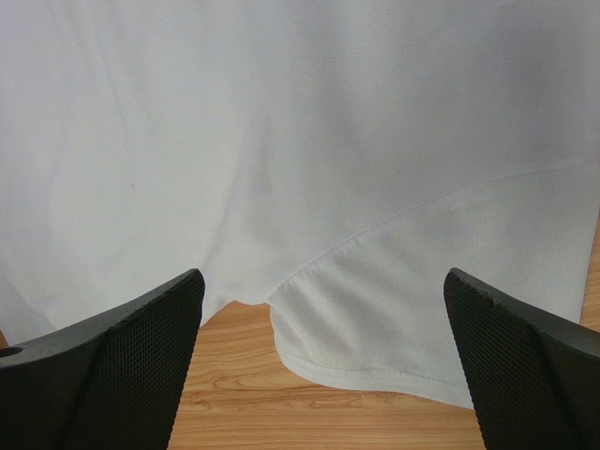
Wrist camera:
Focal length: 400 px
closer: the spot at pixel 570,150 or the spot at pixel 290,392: spot at pixel 570,150
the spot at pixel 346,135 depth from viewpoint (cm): 20.5
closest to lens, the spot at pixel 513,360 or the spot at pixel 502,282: spot at pixel 513,360
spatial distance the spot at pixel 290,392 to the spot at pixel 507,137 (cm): 21.3
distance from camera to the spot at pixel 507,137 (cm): 17.0
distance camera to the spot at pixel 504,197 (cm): 17.8
